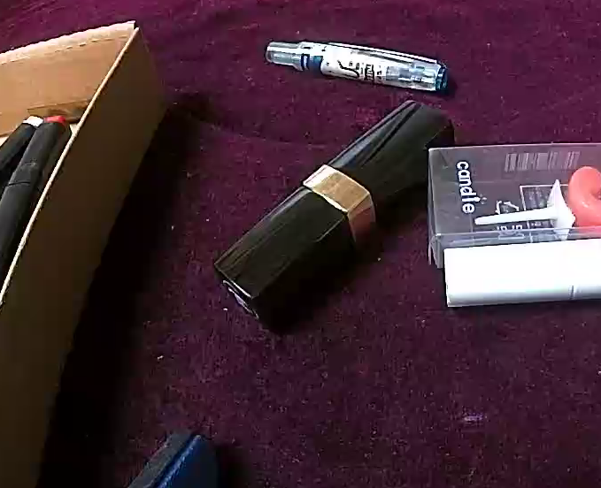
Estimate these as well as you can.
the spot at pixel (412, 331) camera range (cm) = 12.2
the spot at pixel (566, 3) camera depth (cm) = 19.5
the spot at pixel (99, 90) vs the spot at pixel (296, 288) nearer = spot at pixel (296, 288)
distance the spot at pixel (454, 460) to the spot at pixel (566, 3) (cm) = 19.3
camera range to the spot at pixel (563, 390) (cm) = 10.5
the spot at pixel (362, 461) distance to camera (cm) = 10.7
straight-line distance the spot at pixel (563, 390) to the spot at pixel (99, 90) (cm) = 14.6
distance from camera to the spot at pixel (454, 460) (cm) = 10.2
